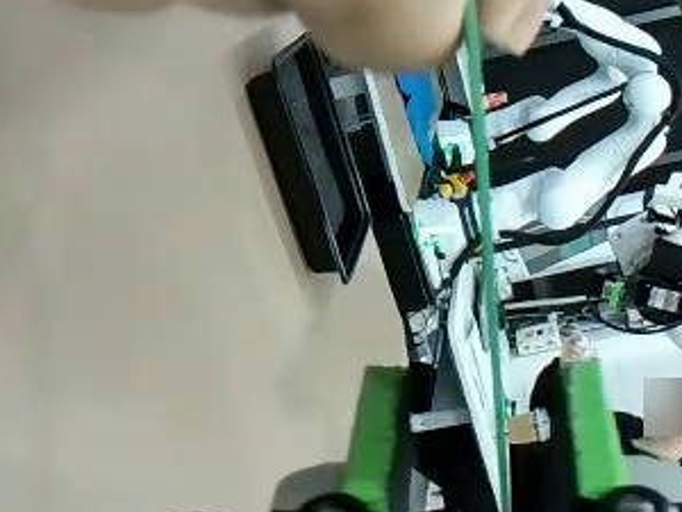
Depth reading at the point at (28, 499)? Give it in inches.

11.3

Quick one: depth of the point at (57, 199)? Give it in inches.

13.9

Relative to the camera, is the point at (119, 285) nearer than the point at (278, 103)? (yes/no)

yes

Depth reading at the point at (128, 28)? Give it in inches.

17.5

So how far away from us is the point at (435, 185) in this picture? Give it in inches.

81.8

